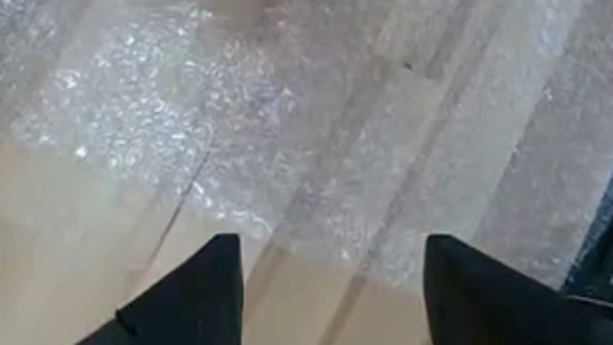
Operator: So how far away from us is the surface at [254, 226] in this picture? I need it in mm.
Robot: 311 mm
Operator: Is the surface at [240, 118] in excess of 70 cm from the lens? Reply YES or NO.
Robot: NO
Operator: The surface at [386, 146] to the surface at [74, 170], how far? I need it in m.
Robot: 0.15 m
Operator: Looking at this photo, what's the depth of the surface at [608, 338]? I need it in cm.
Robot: 7 cm
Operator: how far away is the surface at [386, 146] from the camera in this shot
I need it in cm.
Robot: 32 cm
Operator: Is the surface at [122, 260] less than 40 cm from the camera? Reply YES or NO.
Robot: YES
